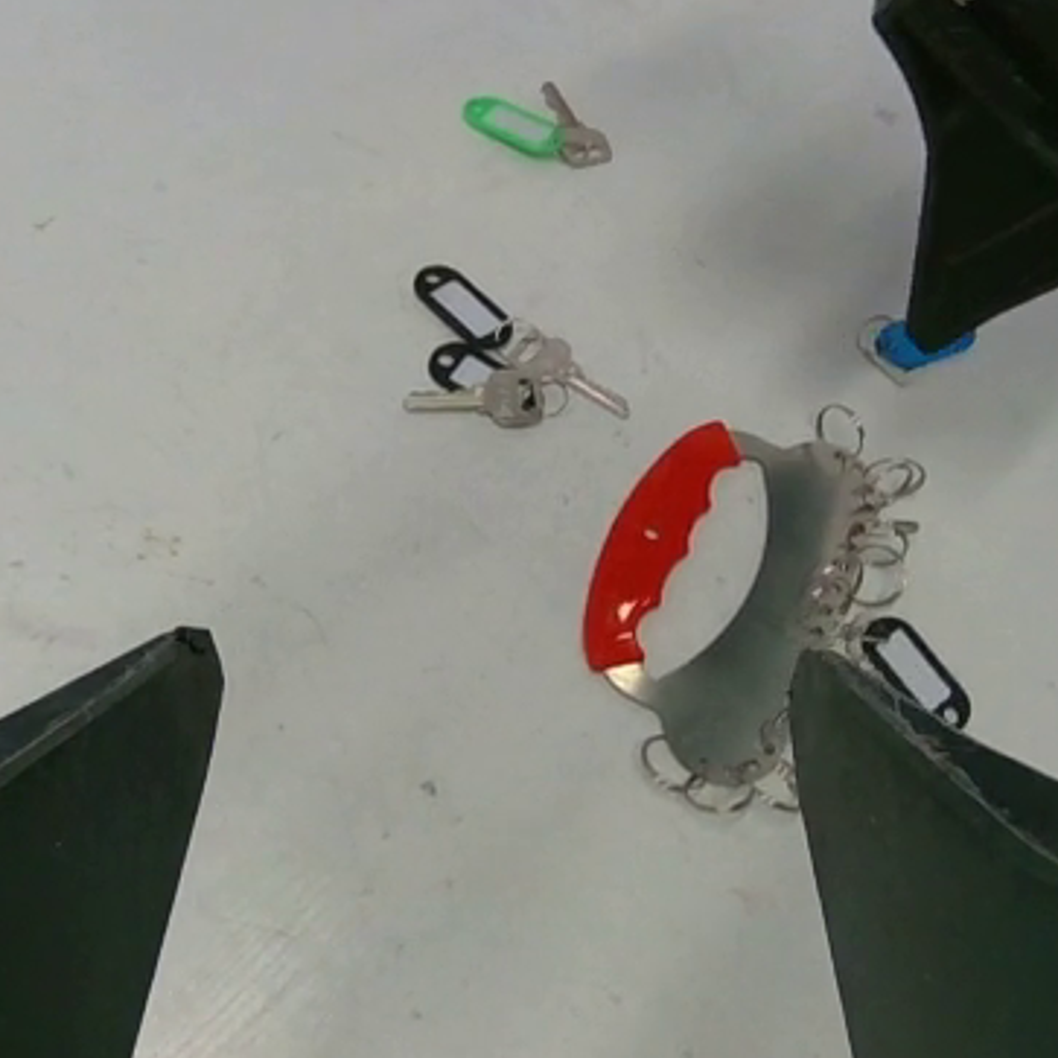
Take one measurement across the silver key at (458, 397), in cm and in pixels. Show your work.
Actual span ≈ 5.2 cm
Edge pixels: (406, 397), (540, 397)
Span in the image = 540 - 406 = 134 px
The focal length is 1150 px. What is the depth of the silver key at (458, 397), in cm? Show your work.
Depth = focal length * actual span / span in the image = 1150 * 5.2 / 134 = 44.6 cm
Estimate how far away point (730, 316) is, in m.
0.484
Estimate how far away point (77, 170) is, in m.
0.469
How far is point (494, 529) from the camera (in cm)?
42.2
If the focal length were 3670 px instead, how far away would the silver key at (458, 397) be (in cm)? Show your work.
Depth = focal length * actual span / span in the image = 3670 * 5.2 / 134 = 142.4 cm
